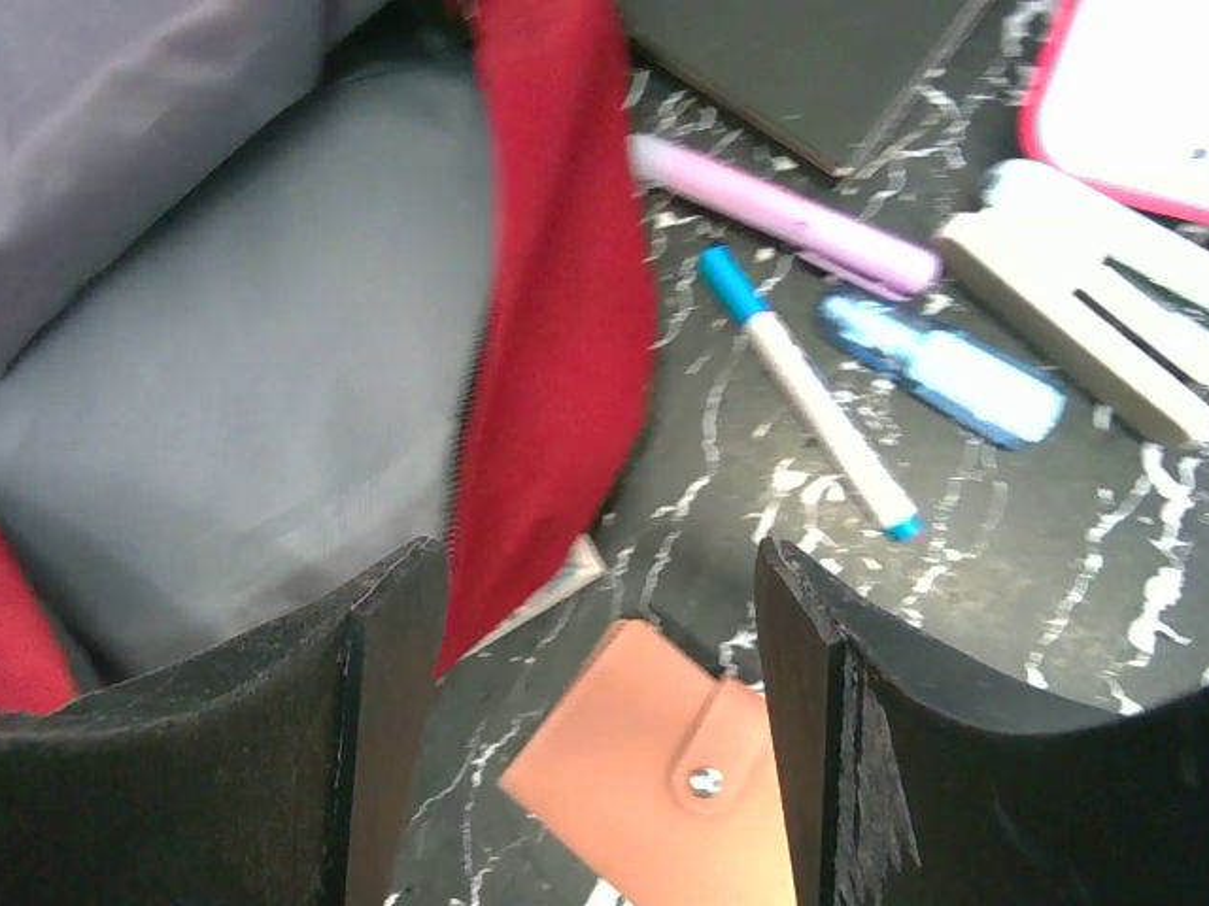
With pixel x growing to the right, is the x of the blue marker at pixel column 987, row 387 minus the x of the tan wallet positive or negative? positive
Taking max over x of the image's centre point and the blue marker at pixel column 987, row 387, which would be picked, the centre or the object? the object
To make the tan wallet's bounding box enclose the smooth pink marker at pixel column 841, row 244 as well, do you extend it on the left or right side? right
